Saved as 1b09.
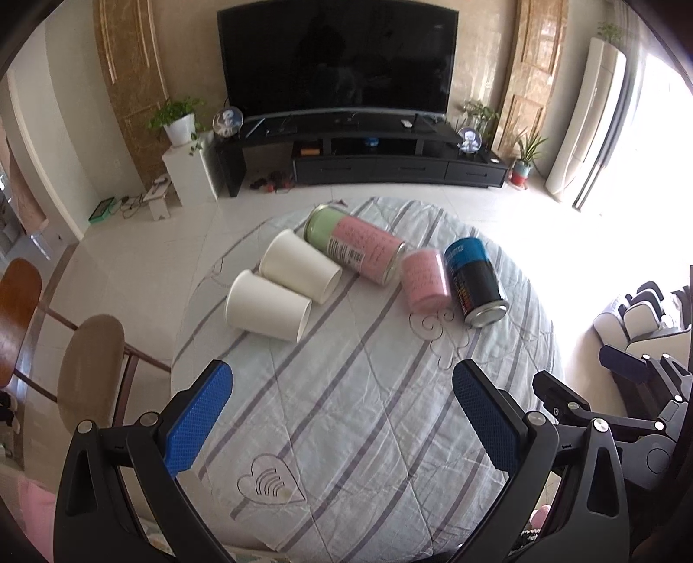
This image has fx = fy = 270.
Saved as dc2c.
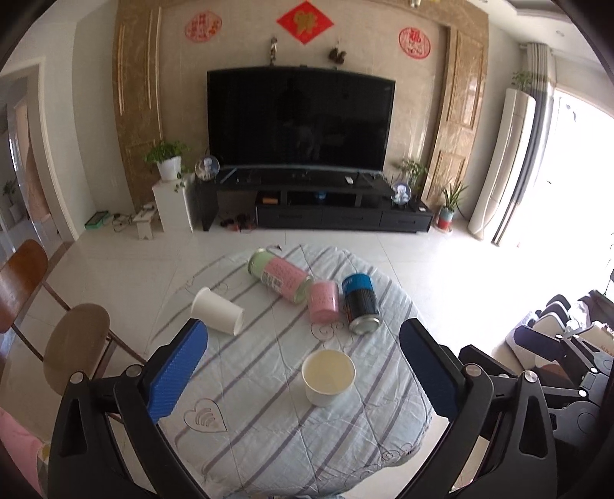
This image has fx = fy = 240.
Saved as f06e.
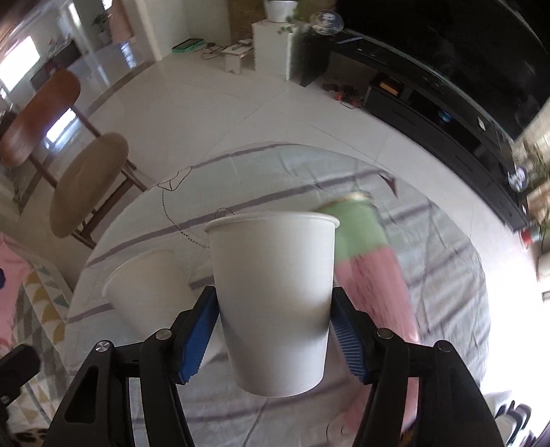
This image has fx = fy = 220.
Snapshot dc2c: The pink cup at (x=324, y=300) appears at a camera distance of 0.43 meters.
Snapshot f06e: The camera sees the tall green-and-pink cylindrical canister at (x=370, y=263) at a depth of 0.13 meters.
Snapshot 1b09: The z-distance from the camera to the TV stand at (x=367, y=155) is 1.53 meters.
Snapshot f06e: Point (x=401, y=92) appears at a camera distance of 0.99 meters.
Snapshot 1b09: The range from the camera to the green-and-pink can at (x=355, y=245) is 0.33 meters.
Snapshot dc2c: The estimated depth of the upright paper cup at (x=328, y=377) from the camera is 0.28 meters.
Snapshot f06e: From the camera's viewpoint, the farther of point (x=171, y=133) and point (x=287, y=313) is point (x=171, y=133).
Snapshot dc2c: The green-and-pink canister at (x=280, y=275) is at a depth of 0.47 meters.
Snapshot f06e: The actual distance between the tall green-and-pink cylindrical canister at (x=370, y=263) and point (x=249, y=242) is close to 0.09 meters.
